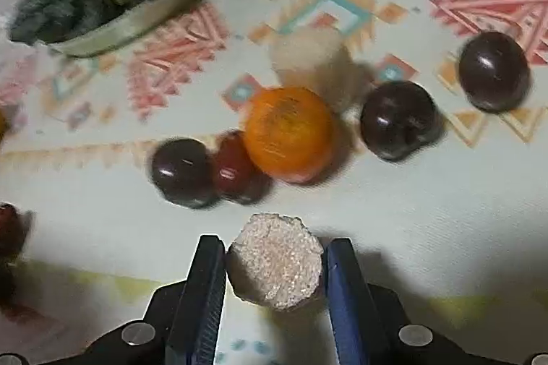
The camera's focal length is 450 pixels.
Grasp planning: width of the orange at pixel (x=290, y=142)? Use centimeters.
3.1 cm
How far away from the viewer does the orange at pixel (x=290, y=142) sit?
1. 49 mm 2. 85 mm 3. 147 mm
3
